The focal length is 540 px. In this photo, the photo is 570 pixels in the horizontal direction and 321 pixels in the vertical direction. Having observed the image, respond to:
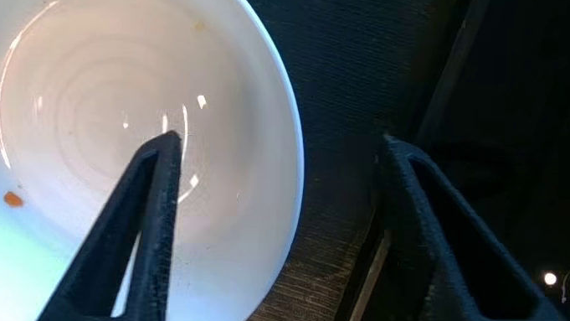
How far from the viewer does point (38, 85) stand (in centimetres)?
15.5

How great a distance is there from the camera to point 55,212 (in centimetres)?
16.1

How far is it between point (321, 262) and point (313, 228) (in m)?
0.013

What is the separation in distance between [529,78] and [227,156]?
95 millimetres

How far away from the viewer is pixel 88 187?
0.161 m

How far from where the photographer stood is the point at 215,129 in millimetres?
153

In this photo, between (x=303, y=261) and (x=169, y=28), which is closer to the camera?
(x=169, y=28)

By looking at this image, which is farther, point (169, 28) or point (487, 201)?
point (487, 201)

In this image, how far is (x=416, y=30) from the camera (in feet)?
0.542

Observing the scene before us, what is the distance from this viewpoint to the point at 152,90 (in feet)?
0.504

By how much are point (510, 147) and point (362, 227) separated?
0.052m

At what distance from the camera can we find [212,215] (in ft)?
0.502

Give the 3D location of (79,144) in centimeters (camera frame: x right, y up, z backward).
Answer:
(-6.3, 0.5, -15.8)

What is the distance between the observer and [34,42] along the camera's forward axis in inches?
5.99

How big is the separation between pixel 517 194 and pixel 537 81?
0.118 ft

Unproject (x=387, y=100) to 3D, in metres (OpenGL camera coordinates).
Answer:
(0.031, 0.018, -0.171)

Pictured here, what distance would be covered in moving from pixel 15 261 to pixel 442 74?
13.9 cm

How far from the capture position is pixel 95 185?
6.34 inches

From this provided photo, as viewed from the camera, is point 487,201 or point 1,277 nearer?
point 1,277

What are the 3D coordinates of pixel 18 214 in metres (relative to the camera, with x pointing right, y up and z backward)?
(-0.081, -0.016, -0.156)

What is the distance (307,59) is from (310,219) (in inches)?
2.04
